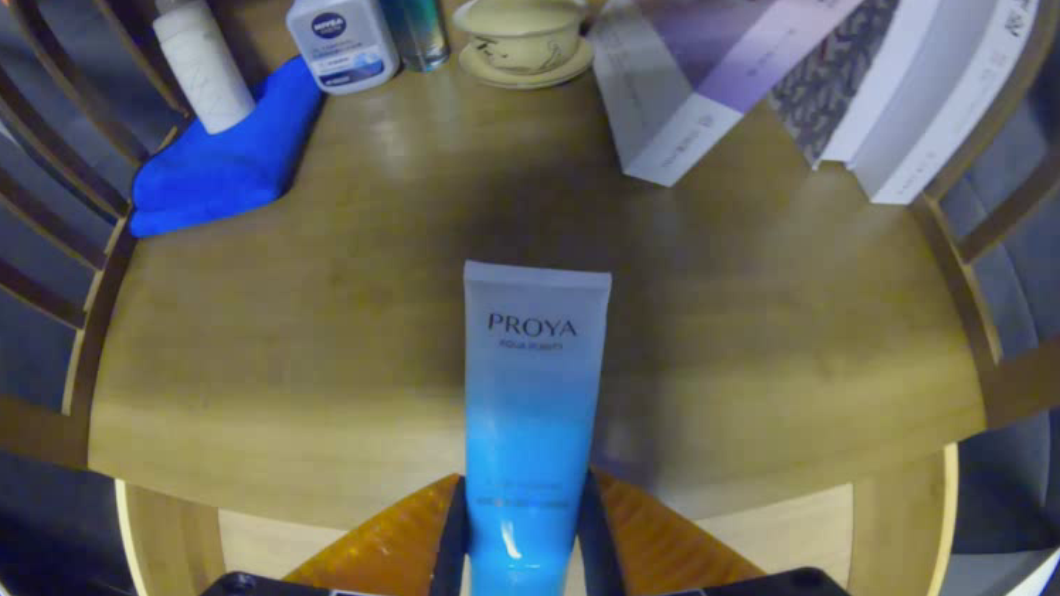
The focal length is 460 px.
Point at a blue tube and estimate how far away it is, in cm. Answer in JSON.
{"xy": [527, 425], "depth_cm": 11.1}
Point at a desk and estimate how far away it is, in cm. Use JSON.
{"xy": [744, 320], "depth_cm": 18.4}
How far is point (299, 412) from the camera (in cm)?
17.8
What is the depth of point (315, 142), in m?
0.258
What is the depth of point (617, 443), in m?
0.166
